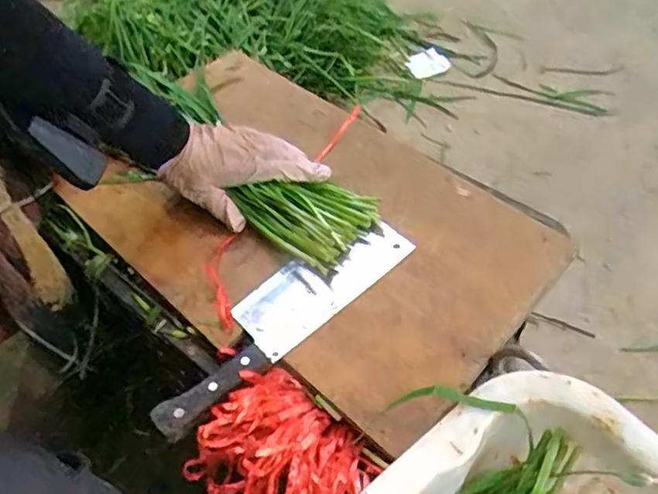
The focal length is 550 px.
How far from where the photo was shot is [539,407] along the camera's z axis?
0.367 meters

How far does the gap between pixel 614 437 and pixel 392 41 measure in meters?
1.017

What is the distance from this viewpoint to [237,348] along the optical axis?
471mm

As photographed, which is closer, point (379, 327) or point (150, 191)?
point (379, 327)

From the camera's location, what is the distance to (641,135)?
974 millimetres

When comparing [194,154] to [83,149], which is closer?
[83,149]

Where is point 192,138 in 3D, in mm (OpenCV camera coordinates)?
(-130, -103, 529)

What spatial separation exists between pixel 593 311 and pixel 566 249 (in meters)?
0.332

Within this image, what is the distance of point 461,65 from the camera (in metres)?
1.149

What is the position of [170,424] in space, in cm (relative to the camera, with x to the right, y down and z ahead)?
(-12.0, 13.5, 42.0)

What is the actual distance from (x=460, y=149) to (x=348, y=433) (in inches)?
27.36

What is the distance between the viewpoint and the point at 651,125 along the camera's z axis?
961 mm

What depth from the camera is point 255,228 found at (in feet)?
1.742

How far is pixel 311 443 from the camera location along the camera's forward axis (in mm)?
403

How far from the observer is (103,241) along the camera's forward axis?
543mm

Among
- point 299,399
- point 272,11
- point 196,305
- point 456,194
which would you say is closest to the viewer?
point 299,399

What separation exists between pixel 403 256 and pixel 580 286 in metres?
0.452

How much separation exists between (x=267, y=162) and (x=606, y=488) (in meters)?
0.388

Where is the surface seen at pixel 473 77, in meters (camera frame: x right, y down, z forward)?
(0.292, -0.344, 1.122)

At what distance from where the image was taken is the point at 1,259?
0.481 meters

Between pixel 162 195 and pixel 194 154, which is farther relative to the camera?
pixel 162 195

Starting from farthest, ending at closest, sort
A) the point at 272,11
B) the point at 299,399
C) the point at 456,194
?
the point at 272,11, the point at 456,194, the point at 299,399

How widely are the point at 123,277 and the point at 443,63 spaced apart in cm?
81.2
